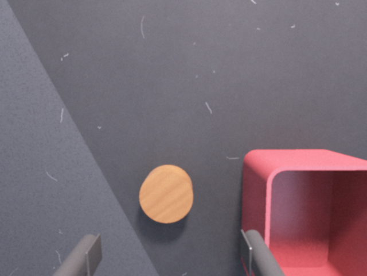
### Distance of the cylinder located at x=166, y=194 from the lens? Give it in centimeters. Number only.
20.4

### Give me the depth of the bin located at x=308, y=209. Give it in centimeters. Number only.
22.5

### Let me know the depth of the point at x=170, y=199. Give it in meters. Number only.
0.205

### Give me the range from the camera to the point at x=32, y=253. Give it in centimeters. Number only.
23.9

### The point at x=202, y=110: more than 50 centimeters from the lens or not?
Nope

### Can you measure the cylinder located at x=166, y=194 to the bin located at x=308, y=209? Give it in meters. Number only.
0.143

